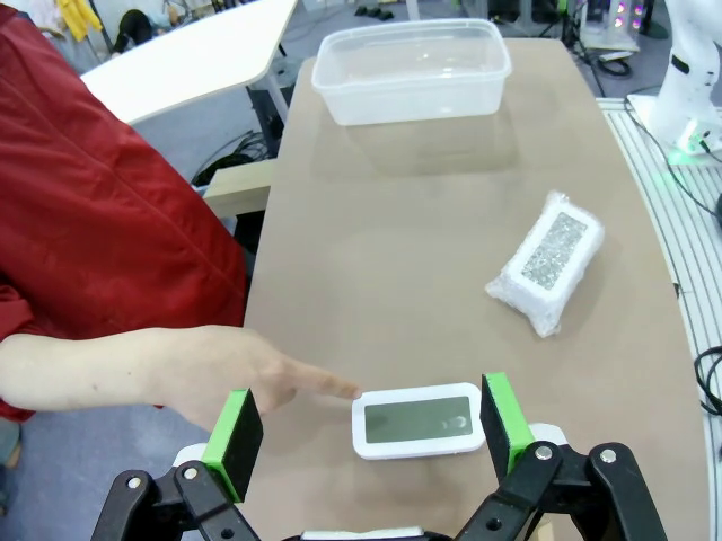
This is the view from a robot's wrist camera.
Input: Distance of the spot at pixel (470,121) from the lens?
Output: 25.8 inches
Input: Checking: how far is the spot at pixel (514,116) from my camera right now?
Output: 25.4 inches
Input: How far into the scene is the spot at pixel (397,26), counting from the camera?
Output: 26.6 inches
